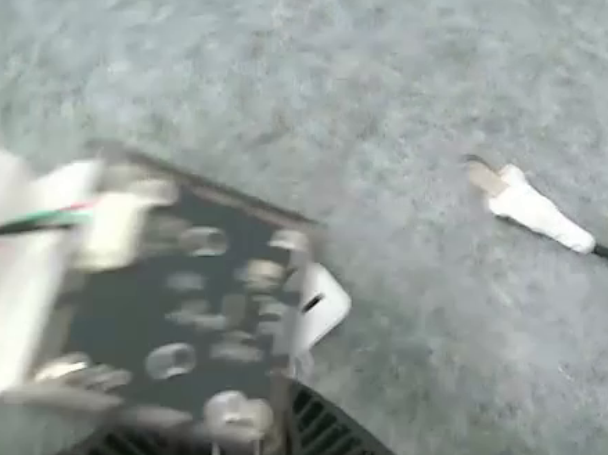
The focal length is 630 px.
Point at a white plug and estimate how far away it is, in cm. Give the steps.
Location: (511, 198)
Edges: (469, 157), (570, 250)
Size in the image = √((570 − 469)² + (250 − 157)²) = 137 px
Actual size ≈ 4.8 cm
Depth = focal length × actual size / size in the image = 630 × 4.8 / 137 = 22.1 cm
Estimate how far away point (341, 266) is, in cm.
22.2
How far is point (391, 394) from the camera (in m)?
0.211
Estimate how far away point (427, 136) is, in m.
0.234
